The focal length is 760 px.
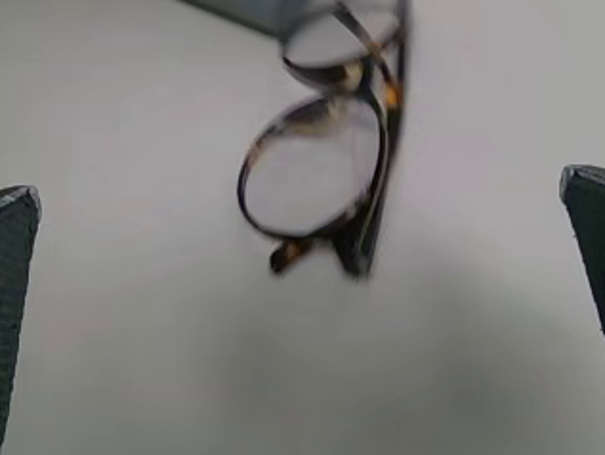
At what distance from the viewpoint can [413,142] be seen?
249 millimetres

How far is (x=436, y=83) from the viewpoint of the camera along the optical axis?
0.268 metres

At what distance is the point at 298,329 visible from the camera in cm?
20.2

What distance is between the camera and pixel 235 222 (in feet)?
0.729

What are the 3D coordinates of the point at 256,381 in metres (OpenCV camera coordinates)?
(-0.012, 0.038, 0.191)

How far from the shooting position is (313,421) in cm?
18.4

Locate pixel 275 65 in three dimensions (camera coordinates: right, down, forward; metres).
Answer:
(-0.009, -0.057, 0.263)

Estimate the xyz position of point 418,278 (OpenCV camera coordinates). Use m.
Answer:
(0.032, 0.013, 0.214)

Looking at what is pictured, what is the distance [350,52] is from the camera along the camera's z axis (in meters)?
0.271

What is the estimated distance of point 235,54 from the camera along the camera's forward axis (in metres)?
0.264

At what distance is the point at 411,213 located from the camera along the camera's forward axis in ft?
0.757

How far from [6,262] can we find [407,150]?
0.578 feet

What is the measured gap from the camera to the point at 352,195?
0.233m

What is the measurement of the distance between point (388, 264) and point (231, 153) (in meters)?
0.060
